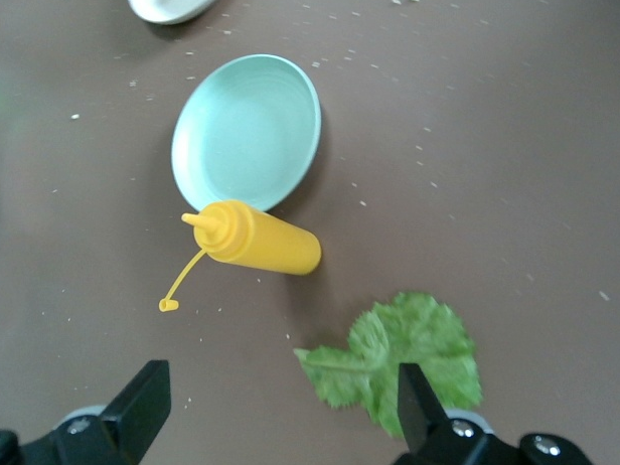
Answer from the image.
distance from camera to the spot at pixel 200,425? 0.432 m
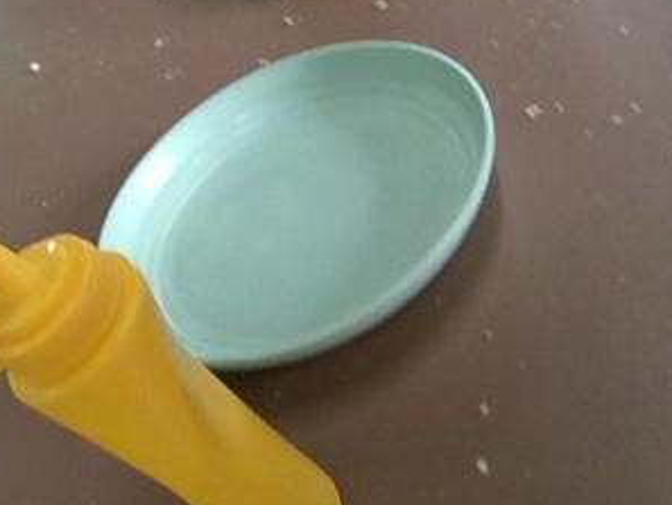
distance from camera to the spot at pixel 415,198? 0.394 m
